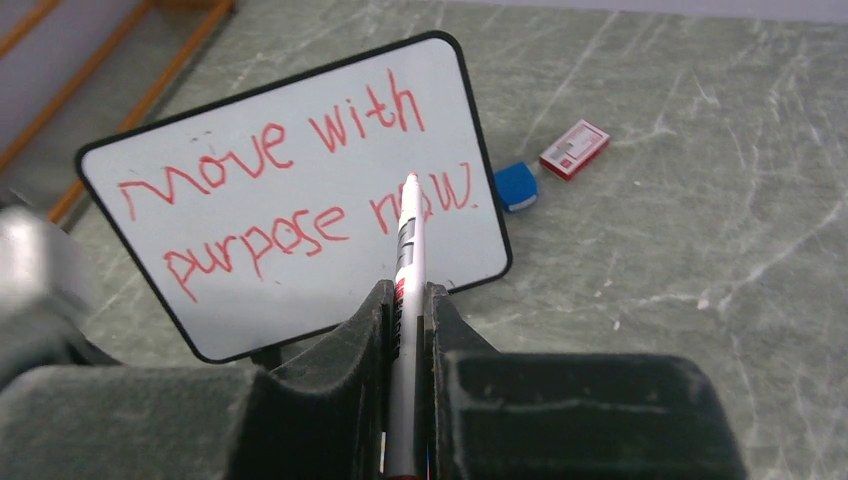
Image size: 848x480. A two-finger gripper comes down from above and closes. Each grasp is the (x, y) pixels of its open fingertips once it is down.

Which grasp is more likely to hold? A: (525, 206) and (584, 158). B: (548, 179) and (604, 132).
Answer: B

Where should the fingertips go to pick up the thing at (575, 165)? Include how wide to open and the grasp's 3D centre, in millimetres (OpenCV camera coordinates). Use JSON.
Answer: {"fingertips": [[552, 140], [596, 168]], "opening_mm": 59, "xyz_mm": [152, -90, 464]}

